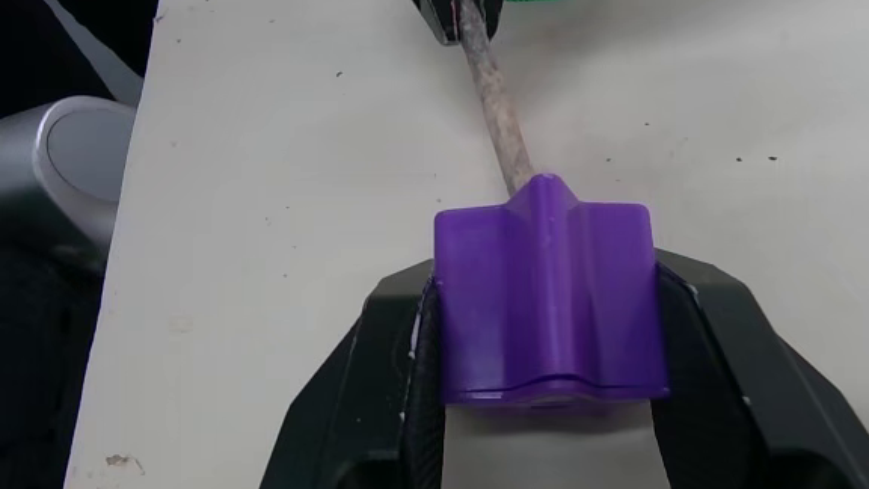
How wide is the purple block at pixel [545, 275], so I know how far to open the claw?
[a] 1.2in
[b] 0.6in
a
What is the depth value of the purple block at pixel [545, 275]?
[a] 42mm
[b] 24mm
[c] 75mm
c
